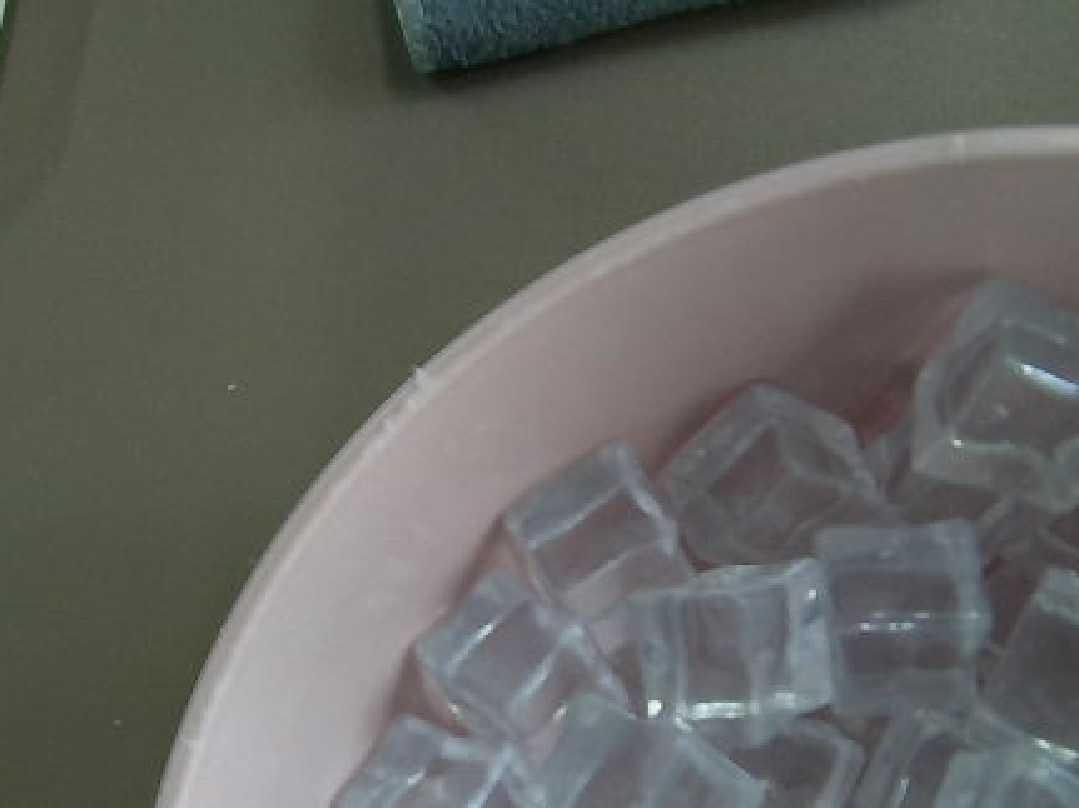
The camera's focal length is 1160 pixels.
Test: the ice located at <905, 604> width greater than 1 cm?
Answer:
Yep
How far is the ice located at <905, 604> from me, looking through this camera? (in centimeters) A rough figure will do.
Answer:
Around 17 cm.
